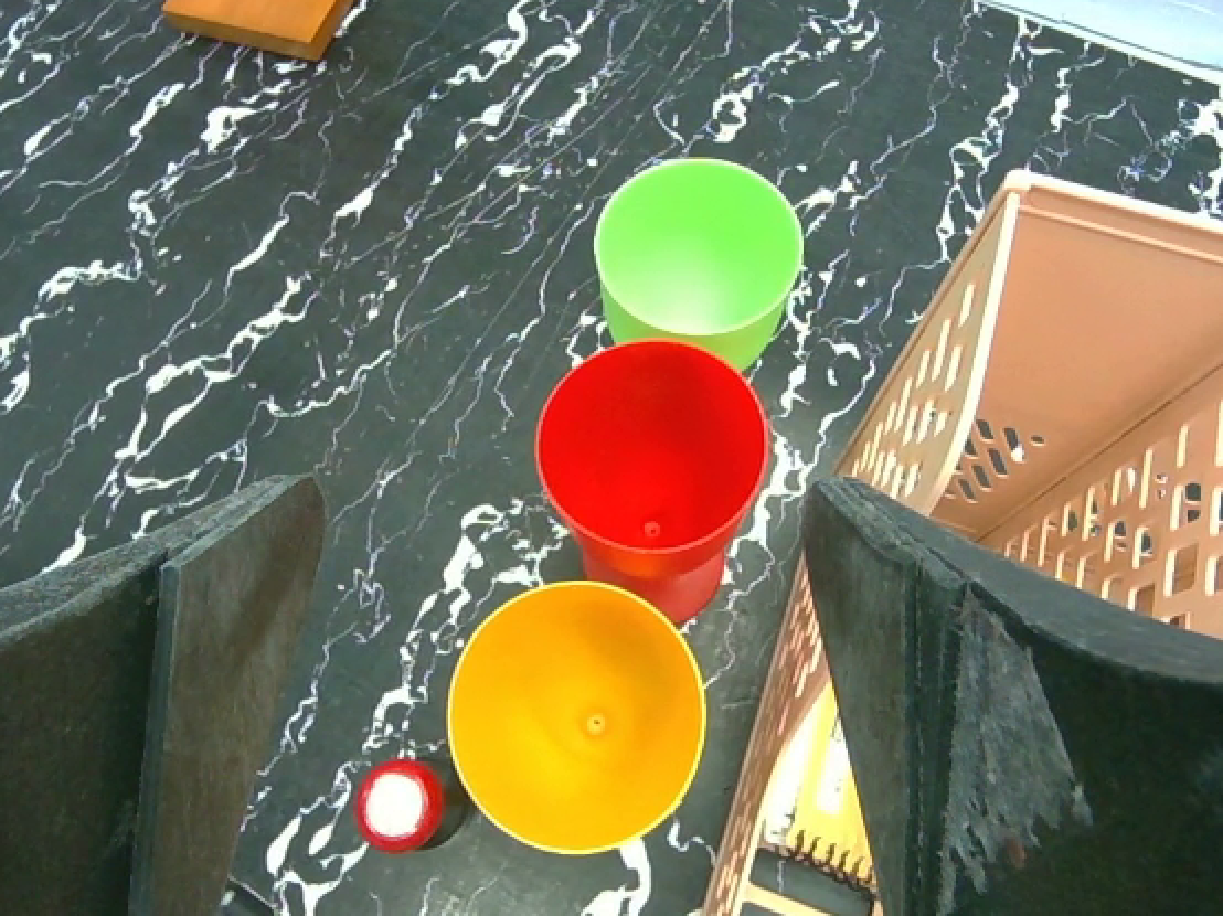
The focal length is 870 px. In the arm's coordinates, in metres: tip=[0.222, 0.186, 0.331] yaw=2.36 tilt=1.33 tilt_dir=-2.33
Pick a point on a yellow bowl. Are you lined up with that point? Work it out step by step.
Yellow bowl: pixel (579, 716)
Going straight down, the gripper lands at: (616, 683)
Offset right in the picture ≈ -0.017 m
Offset up in the picture ≈ -0.011 m
Picture right, in the arm's axes = (cos(yaw), sin(yaw)) = (cos(2.36), sin(2.36)) = (-0.710, 0.704)
Picture up, in the arm's axes = (-sin(yaw), cos(yaw)) = (-0.704, -0.710)
Move = offset right × picture right + offset up × picture up = -0.017 × (-0.710, 0.704) + (-0.011) × (-0.704, -0.710) = (0.020, -0.004) m
Target = tip + move = (0.222, 0.186) + (0.020, -0.004) = (0.242, 0.182) m
Distance to move = √(0.020² + (-0.004)²) = 0.02040 m
Lined up (within 0.02 m)? 0.02040 ≥ 0.02, so no
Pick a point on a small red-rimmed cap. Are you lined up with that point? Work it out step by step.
Small red-rimmed cap: pixel (402, 793)
Going straight down, the gripper lands at: (616, 683)
Offset right in the picture ≈ -0.086 m
Offset up in the picture ≈ -0.042 m
Picture right, in the arm's axes = (cos(yaw), sin(yaw)) = (cos(2.36), sin(2.36)) = (-0.710, 0.704)
Picture up, in the arm's axes = (-sin(yaw), cos(yaw)) = (-0.704, -0.710)
Move = offset right × picture right + offset up × picture up = -0.086 × (-0.710, 0.704) + (-0.042) × (-0.704, -0.710) = (0.091, -0.031) m
Target = tip + move = (0.222, 0.186) + (0.091, -0.031) = (0.313, 0.155) m
Distance to move = √(0.091² + (-0.031)²) = 0.096 m
Lined up (within 0.02 m)? 0.096 ≥ 0.02, so no
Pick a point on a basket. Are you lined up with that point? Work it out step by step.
Basket: pixel (1089, 407)
Going straight down, the gripper lands at: (616, 683)
Offset right in the picture ≈ 0.171 m
Offset up in the picture ≈ 0.074 m
Picture right, in the arm's axes = (cos(yaw), sin(yaw)) = (cos(2.36), sin(2.36)) = (-0.710, 0.704)
Picture up, in the arm's axes = (-sin(yaw), cos(yaw)) = (-0.704, -0.710)
Move = offset right × picture right + offset up × picture up = 0.171 × (-0.710, 0.704) + 0.074 × (-0.704, -0.710) = (-0.174, 0.068) m
Target = tip + move = (0.222, 0.186) + (-0.174, 0.068) = (0.048, 0.254) m
Distance to move = √((-0.174)² + 0.068²) = 0.187 m
Lined up (within 0.02 m)? 0.187 ≥ 0.02, so no
